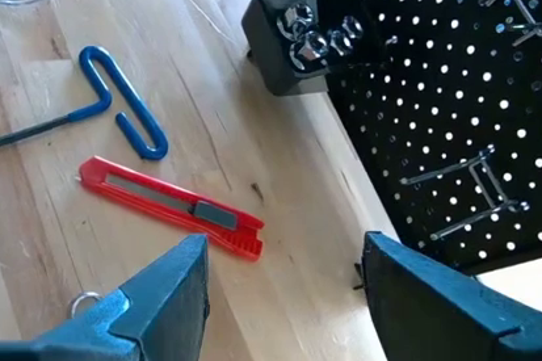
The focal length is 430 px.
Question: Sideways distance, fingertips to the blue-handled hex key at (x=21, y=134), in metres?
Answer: The horizontal offset in the image from the tool tip to the blue-handled hex key at (x=21, y=134) is 0.161 metres to the left.

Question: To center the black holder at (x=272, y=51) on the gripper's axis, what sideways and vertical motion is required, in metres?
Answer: To line the gripper up with the black holder at (x=272, y=51) in its own frame, it should move 0.008 metres to the right and 0.031 metres up.

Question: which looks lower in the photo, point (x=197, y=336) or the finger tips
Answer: In the photo, point (x=197, y=336) appears lower than the finger tips.

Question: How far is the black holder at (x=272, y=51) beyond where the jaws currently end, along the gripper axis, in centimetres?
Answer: The forward offset of the black holder at (x=272, y=51) from the gripper's fingertips along the approach axis is 26.9 centimetres.

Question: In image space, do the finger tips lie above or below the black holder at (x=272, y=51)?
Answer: In the picture, the finger tips are below the black holder at (x=272, y=51).

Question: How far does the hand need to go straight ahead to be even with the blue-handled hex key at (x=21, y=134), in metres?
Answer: Depth-wise, along the approach, the blue-handled hex key at (x=21, y=134) lies in front of the fingers by 0.175 metres.

